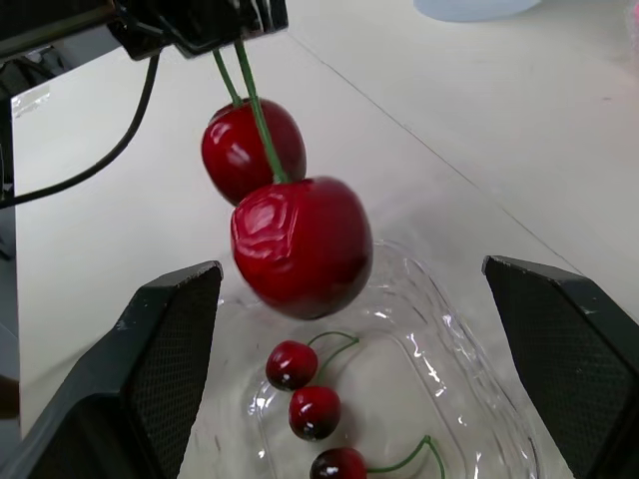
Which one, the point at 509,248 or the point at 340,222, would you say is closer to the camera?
the point at 340,222

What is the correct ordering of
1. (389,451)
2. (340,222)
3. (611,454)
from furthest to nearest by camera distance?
(389,451), (340,222), (611,454)

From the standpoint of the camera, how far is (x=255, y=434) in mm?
243

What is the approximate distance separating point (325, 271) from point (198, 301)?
0.030 m

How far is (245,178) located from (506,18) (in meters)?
0.475

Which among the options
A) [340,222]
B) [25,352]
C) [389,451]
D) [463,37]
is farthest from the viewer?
[463,37]

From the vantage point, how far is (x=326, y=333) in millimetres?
267

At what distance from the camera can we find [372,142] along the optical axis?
0.370 meters

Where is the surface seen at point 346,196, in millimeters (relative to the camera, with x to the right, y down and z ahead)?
(6, -10, 89)

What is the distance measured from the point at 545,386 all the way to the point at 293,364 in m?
0.177

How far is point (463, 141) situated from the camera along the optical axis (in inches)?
13.56

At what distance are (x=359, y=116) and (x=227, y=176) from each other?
1.062 feet

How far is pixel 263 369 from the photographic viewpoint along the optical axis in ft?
0.870

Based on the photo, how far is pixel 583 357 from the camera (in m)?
0.065

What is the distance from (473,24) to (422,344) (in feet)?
1.278

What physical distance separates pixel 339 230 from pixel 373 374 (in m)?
0.189

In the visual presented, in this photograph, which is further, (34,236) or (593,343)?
(34,236)

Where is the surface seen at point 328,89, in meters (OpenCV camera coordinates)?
(0.008, -0.169, 0.434)

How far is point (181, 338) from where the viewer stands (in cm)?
7.5

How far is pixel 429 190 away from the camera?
322 mm

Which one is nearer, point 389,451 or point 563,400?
point 563,400

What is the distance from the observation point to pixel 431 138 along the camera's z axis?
1.167 feet

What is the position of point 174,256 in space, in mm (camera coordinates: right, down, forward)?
(-128, 13, 340)
